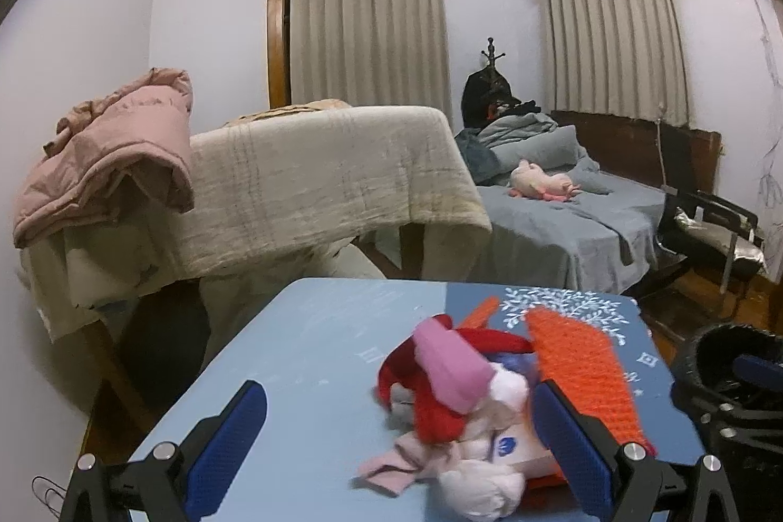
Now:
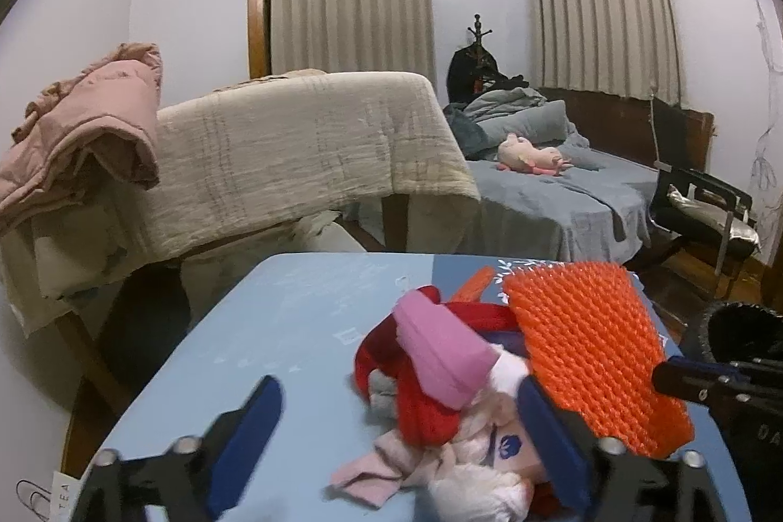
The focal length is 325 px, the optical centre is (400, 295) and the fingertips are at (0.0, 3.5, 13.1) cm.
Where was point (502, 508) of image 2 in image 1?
[497, 492]
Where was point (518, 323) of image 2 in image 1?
[520, 346]
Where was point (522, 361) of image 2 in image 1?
[520, 377]
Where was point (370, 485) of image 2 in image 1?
[391, 476]
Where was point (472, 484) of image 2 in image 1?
[473, 474]
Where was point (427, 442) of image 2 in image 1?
[438, 441]
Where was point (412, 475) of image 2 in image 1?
[425, 468]
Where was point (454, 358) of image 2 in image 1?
[461, 372]
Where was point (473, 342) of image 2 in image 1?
[476, 361]
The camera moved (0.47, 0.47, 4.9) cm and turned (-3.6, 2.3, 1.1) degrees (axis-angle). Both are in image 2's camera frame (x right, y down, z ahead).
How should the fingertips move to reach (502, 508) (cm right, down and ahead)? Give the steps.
Match in image 1: (497, 492)
Lens distortion: noticeable, but triangulation still works here
With the camera's turn undone = (497, 492) rotated by (3.6, -2.3, -1.1) degrees = (483, 461)
Parallax in y = 461 - 508 = -47 px
Pixels from centre = 461 - 295 = 166 px
Depth = (focal length * move down - pixels from centre * move ahead) / parallax = (325 * 0.47 - 166 * 4.9) / (-47) = (152.75 - 813.4) / (-47) = -660.65 / (-47) = 14.1 cm
Right of the camera: about 5.4 cm
Down from the camera: about 11.5 cm
Offset = (right, down, depth) - fingertips = (5.4, 11.5, 14.1) - (0.0, 3.5, 13.1) = (5.4, 8.0, 1.0) cm
Between the fingers? no
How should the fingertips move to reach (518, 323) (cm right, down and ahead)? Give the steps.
Match in image 1: (520, 346)
Lens distortion: too large to triangulate
Depth: about 20.9 cm
Right of the camera: about 8.0 cm
Down from the camera: about 1.9 cm
Offset = (right, down, depth) - fingertips = (8.0, 1.9, 20.9) - (0.0, 3.5, 13.1) = (8.0, -1.6, 7.8) cm
Between the fingers? no
